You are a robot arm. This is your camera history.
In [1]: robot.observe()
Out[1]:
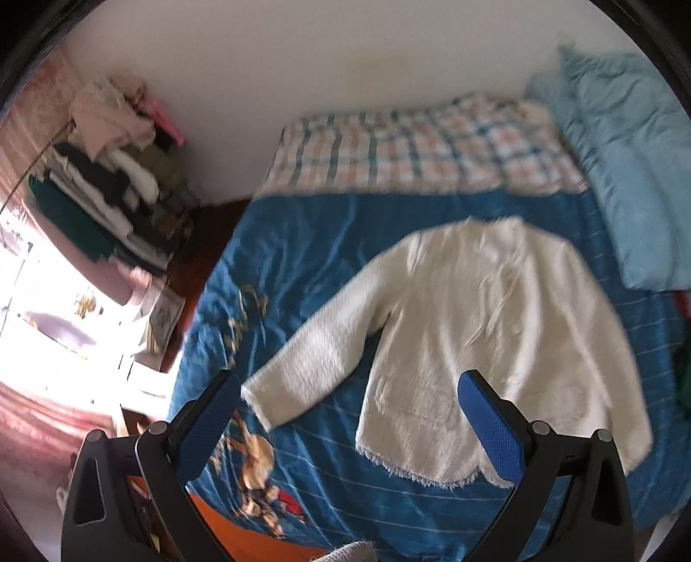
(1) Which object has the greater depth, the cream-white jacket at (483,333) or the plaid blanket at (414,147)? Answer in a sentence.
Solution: The plaid blanket is the farther one.
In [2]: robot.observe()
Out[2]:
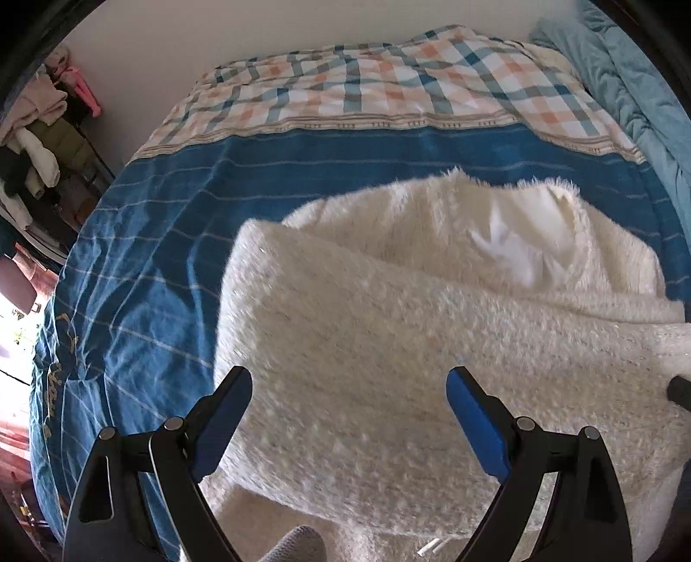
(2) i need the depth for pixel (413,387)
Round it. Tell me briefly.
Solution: 14 cm, roughly.
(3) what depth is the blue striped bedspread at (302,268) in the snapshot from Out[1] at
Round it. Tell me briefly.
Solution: 63 cm, roughly.
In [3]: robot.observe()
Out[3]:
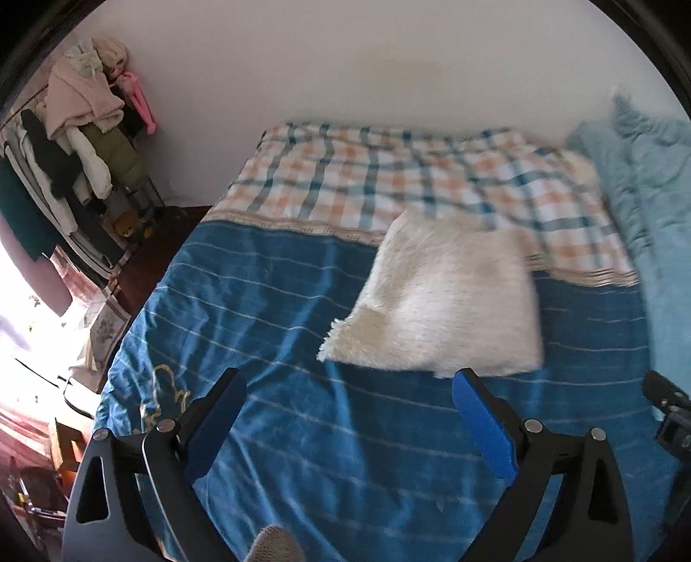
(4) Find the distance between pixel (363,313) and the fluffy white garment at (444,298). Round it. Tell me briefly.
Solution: Straight line: 12 cm.
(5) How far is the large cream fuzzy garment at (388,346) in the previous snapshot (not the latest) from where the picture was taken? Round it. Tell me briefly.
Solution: Looks like 15 cm.
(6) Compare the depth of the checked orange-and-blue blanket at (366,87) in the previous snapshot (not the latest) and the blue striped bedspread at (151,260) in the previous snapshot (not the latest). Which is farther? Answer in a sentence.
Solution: The checked orange-and-blue blanket is deeper.
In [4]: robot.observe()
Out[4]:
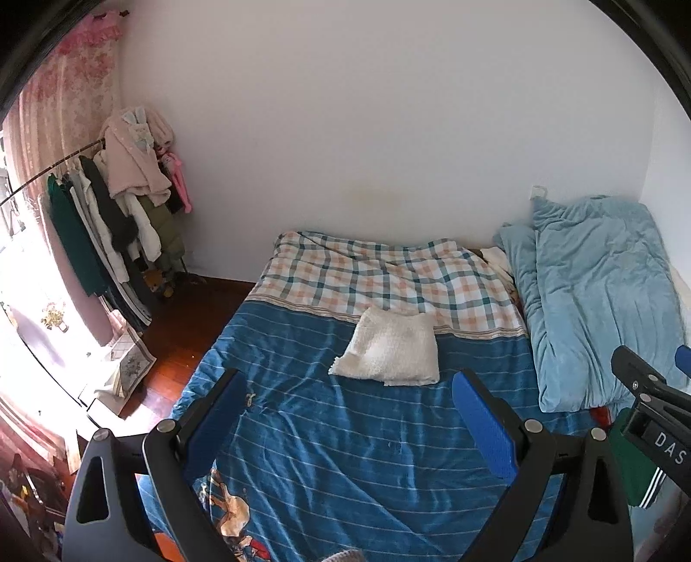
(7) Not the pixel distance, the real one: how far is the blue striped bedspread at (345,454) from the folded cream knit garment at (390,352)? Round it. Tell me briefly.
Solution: 32 cm
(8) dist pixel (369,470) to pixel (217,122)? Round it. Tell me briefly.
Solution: Looks like 158 cm.
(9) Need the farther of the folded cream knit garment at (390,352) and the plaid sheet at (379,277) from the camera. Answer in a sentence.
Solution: The plaid sheet is the farther one.
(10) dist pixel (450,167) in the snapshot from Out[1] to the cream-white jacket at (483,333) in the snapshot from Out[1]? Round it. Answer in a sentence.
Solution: It's about 49 cm.
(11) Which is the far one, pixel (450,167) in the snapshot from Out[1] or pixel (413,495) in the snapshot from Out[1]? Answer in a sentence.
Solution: Pixel (450,167) in the snapshot from Out[1] lies farther out.
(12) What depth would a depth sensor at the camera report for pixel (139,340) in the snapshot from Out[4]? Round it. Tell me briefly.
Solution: Estimated at 122 cm.
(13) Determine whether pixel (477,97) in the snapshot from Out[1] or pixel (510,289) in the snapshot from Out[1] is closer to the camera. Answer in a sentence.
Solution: Pretty sure it's pixel (510,289) in the snapshot from Out[1].
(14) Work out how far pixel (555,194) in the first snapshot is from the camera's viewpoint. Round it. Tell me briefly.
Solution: 51 cm or so.
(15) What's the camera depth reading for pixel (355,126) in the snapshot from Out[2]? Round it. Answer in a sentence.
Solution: Pixel (355,126) in the snapshot from Out[2] sits about 32 cm away.
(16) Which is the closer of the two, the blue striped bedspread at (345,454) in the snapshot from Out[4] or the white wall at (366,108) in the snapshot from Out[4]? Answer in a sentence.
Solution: The blue striped bedspread is closest.
